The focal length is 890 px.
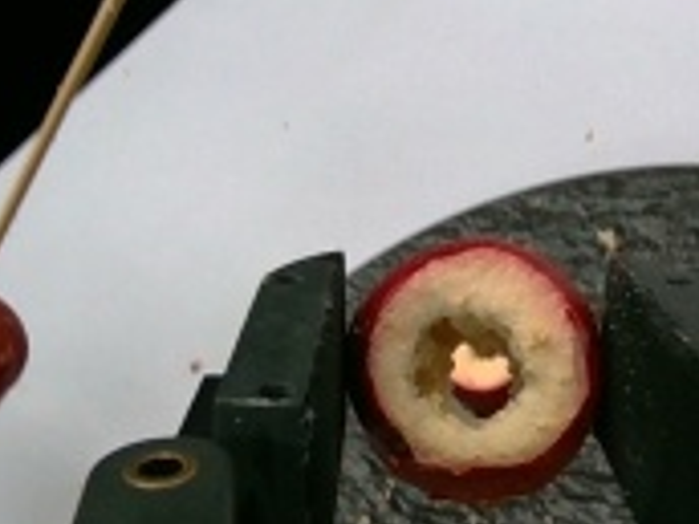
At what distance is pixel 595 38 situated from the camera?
30.3 cm

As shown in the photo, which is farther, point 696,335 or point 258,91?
point 258,91

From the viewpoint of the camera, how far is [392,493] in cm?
20.4

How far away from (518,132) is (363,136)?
0.224 ft

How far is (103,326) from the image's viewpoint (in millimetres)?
336

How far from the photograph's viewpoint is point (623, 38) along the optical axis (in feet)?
0.965

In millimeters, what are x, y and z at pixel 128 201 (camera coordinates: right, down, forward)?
(-97, -27, 396)

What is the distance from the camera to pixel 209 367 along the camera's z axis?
0.286 metres

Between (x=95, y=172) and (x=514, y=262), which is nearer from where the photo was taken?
(x=514, y=262)

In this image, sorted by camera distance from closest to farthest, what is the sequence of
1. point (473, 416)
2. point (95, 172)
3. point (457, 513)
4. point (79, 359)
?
point (473, 416)
point (457, 513)
point (79, 359)
point (95, 172)

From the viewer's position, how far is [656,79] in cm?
27.2

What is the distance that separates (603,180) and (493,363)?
0.128 m

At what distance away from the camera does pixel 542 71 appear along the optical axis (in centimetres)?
30.5

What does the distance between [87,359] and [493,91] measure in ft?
0.577

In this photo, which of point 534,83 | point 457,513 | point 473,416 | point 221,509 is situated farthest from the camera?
point 534,83

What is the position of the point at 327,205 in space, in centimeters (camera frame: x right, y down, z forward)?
(-0.7, -2.0, 31.6)

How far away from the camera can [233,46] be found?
45.5cm

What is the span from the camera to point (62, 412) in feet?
1.025

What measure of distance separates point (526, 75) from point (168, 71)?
9.13 inches

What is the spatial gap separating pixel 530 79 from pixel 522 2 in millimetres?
53

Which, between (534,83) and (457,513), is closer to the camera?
(457,513)

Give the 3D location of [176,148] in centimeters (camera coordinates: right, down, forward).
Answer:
(-7.8, -5.1, 40.7)

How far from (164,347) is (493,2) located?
0.187 m
